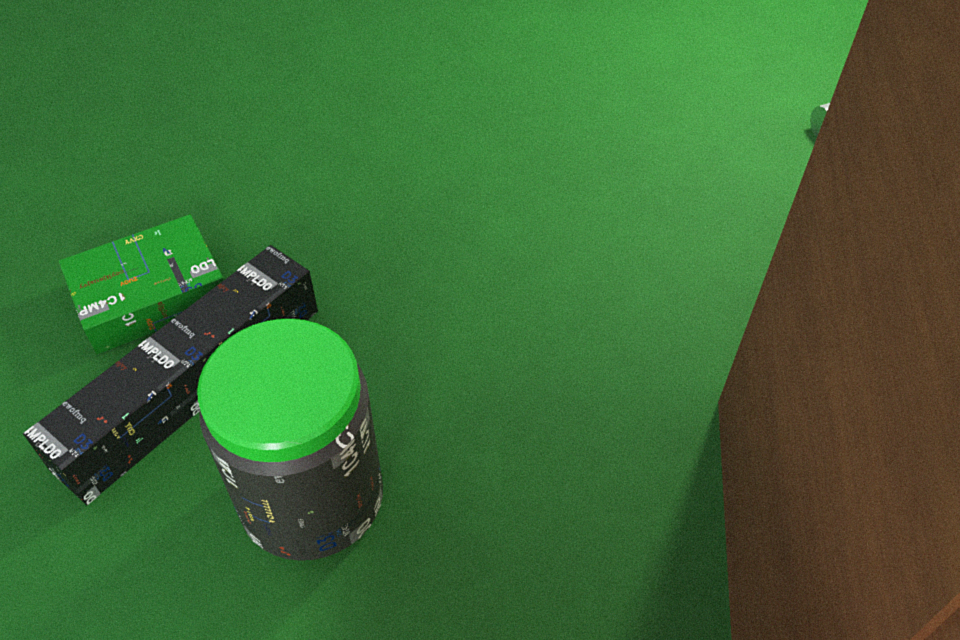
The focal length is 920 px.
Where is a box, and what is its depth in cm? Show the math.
Location: (163, 377)
Opposite edges: (51, 471), (310, 274)
Span in the image = √((310 - 51)² + (471 - 274)²) = 325 px
True span ≈ 18.7 cm
Depth = focal length · true span / span in the image = 920 · 18.7 / 325 = 52.9 cm
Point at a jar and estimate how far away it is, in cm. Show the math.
Location: (292, 437)
Opposite edges: (211, 453), (373, 426)
Span in the image = √((373 - 211)² + (453 - 426)²) = 164 px
True span ≈ 7.7 cm
Depth = focal length · true span / span in the image = 920 · 7.7 / 164 = 43.2 cm
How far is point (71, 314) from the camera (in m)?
0.611
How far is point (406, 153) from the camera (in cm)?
71.3
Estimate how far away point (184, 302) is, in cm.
59.6
